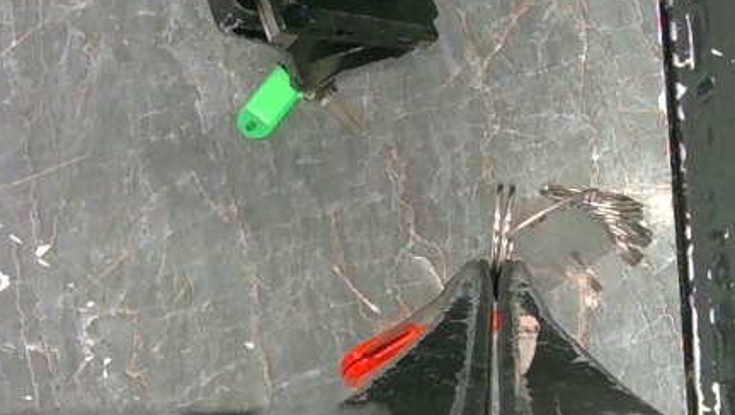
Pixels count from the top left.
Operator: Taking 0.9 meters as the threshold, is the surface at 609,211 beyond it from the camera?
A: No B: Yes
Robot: A
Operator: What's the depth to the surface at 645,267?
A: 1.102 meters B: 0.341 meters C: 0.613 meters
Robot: B
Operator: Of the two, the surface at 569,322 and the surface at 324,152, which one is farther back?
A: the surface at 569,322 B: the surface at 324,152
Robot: B
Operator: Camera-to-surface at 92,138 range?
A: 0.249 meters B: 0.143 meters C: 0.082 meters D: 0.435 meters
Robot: D
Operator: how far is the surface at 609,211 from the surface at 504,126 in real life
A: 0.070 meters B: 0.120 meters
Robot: A
